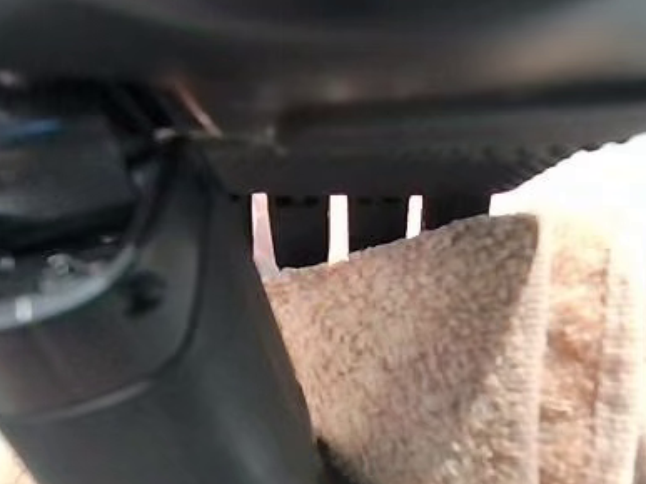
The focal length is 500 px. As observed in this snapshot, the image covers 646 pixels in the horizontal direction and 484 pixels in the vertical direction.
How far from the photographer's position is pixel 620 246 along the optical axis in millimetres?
84

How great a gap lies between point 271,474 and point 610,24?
0.07m

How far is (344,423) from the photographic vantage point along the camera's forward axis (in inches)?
3.38

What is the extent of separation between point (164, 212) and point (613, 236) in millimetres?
73

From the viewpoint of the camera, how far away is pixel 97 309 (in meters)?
0.05

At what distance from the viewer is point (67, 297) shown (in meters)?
0.05

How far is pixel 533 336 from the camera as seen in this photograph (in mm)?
77

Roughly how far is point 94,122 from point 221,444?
41mm

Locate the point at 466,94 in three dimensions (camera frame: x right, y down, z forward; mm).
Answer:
(16, -16, 58)

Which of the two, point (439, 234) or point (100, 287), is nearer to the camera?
point (100, 287)

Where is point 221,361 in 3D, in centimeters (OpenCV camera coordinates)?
(-1.3, 1.5, 6.1)

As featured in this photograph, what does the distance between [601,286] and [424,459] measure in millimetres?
41

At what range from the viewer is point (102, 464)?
0.196 feet

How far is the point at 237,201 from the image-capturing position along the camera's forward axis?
0.09 metres

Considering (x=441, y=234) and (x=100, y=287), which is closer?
(x=100, y=287)

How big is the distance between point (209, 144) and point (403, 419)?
52 mm

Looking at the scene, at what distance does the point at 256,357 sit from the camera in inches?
2.62

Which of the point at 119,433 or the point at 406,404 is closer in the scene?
the point at 119,433

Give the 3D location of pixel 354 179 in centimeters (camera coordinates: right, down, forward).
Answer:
(0.5, -0.9, 7.8)

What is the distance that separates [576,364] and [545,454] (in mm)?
16

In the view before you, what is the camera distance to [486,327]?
79 mm
